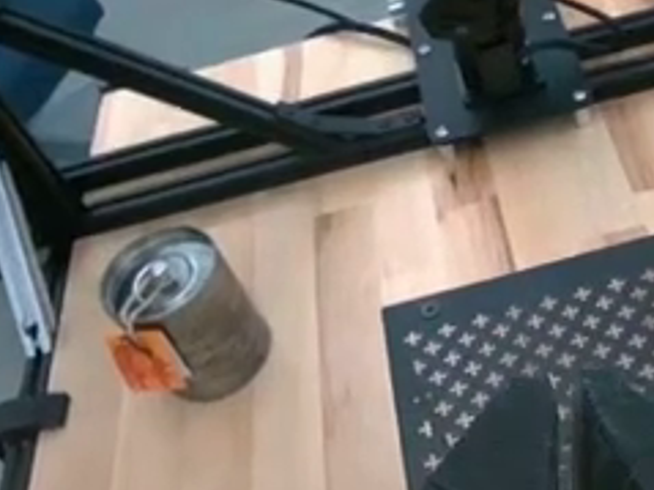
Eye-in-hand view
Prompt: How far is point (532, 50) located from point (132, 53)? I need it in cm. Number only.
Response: 29.5

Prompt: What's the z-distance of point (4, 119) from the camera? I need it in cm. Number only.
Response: 68.1

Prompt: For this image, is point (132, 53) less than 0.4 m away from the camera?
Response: no

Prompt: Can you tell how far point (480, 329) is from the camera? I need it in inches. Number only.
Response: 15.7

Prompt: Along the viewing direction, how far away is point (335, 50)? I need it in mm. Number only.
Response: 805

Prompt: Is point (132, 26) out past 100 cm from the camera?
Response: yes

